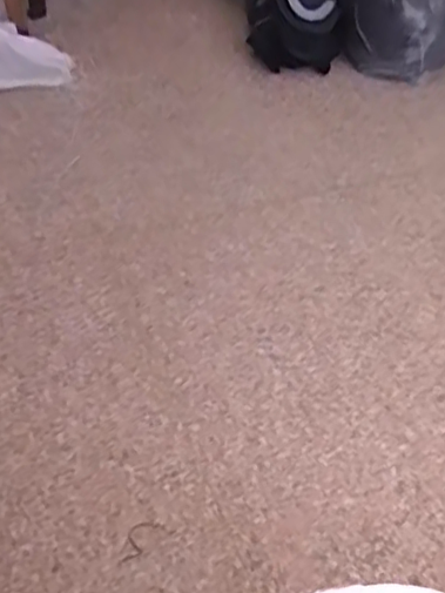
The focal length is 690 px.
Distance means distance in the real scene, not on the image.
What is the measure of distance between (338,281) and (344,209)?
0.555ft

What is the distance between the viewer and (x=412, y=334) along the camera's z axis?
3.720 feet

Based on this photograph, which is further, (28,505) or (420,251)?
(420,251)

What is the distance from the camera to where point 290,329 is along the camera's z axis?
1.109m

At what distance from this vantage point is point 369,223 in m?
1.275

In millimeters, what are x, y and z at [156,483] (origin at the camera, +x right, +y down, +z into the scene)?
(-88, 251, 917)

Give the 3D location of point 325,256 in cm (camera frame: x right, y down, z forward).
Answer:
(17.6, -6.7, 121.5)

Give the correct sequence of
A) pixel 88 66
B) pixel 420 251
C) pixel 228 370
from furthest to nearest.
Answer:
pixel 88 66, pixel 420 251, pixel 228 370

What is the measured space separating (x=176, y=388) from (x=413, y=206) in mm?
603

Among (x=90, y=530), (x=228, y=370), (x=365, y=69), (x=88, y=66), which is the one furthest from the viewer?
(x=365, y=69)

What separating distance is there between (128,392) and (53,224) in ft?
1.144

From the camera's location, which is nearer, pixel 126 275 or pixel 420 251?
pixel 126 275

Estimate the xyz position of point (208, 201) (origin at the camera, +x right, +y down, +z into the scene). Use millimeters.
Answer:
(-26, -169, 1252)

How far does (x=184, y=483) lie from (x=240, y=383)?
180 millimetres

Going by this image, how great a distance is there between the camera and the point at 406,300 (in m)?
1.178

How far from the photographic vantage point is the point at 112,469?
3.028 feet

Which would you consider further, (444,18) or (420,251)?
(444,18)

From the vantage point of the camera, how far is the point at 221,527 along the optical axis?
2.916 ft

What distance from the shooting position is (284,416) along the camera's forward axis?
100.7 cm

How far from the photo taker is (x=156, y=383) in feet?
3.349

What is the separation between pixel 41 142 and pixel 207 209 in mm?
322

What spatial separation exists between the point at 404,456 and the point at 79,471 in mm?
452

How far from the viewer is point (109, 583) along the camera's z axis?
828 mm
